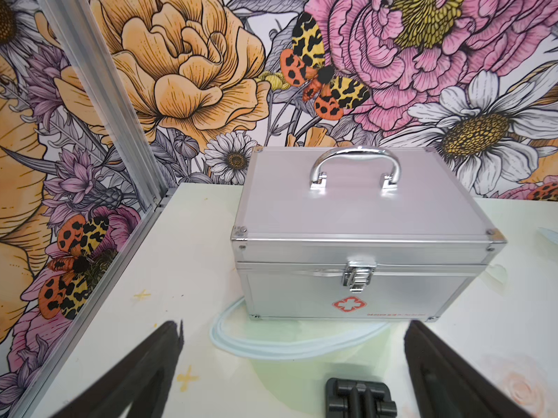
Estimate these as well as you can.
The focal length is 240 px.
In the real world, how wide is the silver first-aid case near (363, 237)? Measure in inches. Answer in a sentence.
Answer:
The breadth of the silver first-aid case near (363, 237) is about 9.8 inches.
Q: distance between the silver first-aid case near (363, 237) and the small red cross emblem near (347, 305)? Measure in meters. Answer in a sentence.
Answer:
The estimated distance from the small red cross emblem near (347, 305) to the silver first-aid case near (363, 237) is 0.117 meters.
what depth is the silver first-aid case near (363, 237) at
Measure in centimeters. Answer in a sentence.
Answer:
The range from the camera to the silver first-aid case near (363, 237) is 21.5 centimeters.
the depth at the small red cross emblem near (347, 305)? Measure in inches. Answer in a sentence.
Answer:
The small red cross emblem near (347, 305) sits 11.4 inches from the camera.
